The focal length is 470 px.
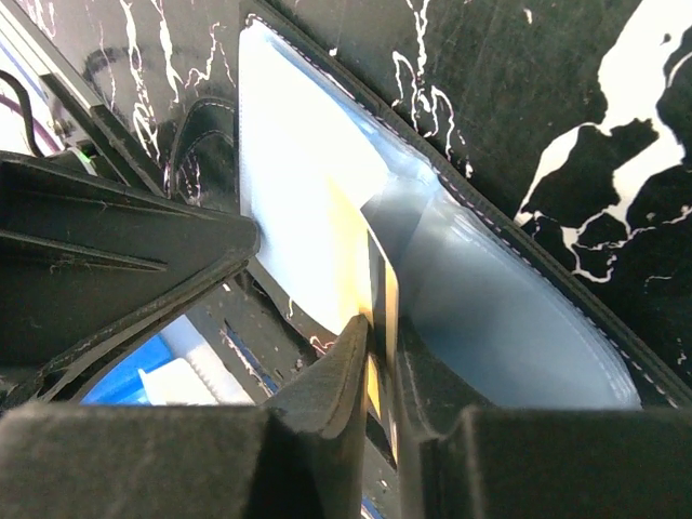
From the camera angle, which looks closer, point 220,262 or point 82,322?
point 82,322

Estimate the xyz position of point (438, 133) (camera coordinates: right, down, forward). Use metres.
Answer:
(0.022, -0.030, 0.109)

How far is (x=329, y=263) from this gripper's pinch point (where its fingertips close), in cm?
2.6

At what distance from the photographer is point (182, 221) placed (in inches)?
6.54

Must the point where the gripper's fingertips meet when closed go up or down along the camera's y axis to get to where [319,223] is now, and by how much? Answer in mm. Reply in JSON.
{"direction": "up", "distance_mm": 32}

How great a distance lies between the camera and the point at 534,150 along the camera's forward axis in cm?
9.2

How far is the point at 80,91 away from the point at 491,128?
33.8 cm

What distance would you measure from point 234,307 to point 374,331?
18.5cm

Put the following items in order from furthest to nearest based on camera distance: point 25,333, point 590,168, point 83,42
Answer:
1. point 83,42
2. point 25,333
3. point 590,168

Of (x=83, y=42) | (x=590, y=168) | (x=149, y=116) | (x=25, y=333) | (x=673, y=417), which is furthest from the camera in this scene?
(x=83, y=42)

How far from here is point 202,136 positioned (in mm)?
212

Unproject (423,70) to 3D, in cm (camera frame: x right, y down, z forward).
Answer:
(1.7, -4.2, 10.4)

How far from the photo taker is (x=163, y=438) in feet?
0.110

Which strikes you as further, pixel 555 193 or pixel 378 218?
pixel 378 218

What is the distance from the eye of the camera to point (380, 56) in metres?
0.112

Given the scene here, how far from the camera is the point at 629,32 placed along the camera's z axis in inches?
2.74

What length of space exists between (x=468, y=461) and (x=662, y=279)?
71 millimetres

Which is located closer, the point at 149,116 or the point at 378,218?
the point at 378,218

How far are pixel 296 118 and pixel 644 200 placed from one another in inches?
3.57

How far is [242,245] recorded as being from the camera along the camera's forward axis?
0.562ft

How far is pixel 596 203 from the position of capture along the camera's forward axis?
86 millimetres

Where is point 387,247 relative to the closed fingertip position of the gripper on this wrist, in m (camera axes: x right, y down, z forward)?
(-0.001, -0.024, -0.026)

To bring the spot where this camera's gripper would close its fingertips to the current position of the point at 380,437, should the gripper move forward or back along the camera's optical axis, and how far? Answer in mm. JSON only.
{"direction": "forward", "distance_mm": 82}

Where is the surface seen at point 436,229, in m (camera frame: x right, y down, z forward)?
(0.022, -0.007, 0.113)

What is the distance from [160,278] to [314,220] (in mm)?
54

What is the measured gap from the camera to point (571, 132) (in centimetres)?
8.4

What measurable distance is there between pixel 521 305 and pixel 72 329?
4.94 inches
